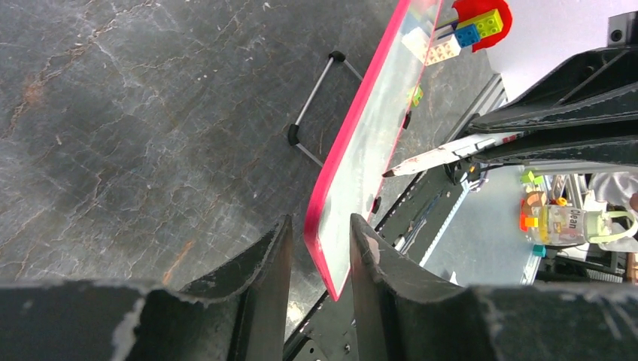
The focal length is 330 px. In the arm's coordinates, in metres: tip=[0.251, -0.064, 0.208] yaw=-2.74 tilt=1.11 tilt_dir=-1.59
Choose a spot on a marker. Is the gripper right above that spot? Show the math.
Marker: pixel (463, 147)
Going straight down, the gripper lands at: (319, 222)
Error right in the picture ≈ 0.063 m
Error up in the picture ≈ 0.036 m
Picture right, in the arm's axes = (cos(yaw), sin(yaw)) = (cos(-2.74), sin(-2.74)) = (-0.920, -0.391)
Picture up, in the arm's axes = (-sin(yaw), cos(yaw)) = (0.391, -0.920)
Move = error right × picture right + error up × picture up = 0.063 × (-0.920, -0.391) + 0.036 × (0.391, -0.920) = (-0.044, -0.058) m
Goal = tip + move = (0.251, -0.064) + (-0.044, -0.058) = (0.207, -0.122) m
Distance to move = √((-0.044)² + (-0.058)²) = 0.073 m
Lined up (within 0.02 m)? 0.073 ≥ 0.02, so no
